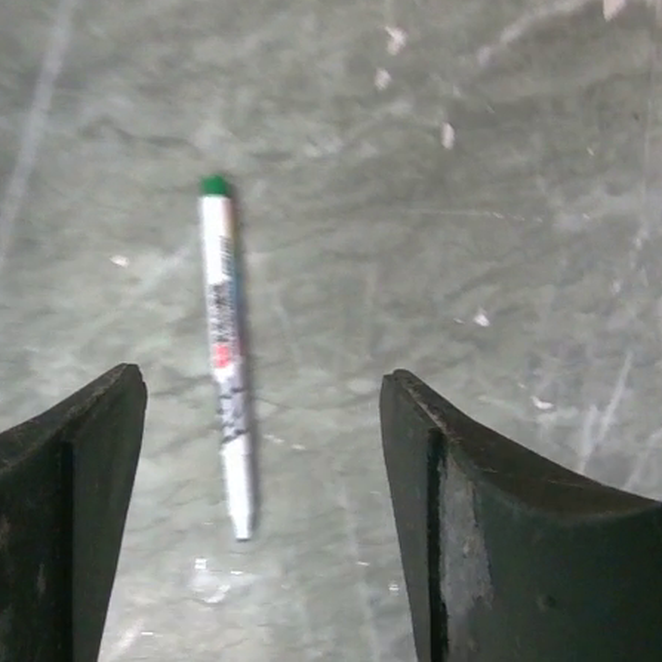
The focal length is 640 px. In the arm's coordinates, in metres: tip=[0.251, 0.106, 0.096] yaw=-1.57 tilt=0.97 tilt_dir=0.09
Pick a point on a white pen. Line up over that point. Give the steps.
White pen: at (216, 202)
Where the gripper would land: (302, 378)
Gap right in the picture ≈ -0.030 m
Gap up in the picture ≈ 0.063 m
Picture right, in the arm's axes = (cos(yaw), sin(yaw)) = (cos(-1.57), sin(-1.57)) = (0.001, -1.000)
Picture up, in the arm's axes = (-sin(yaw), cos(yaw)) = (1.000, 0.001)
Move = gap right * picture right + gap up * picture up = -0.030 * (0.001, -1.000) + 0.063 * (1.000, 0.001) = (0.063, 0.030) m
New position = tip + move = (0.251, 0.106) + (0.063, 0.030) = (0.314, 0.136) m
Distance to move = sqrt(0.063^2 + 0.030^2) = 0.070 m
Lined up before moving (within 0.02 m)? 0.070 >= 0.02, so no
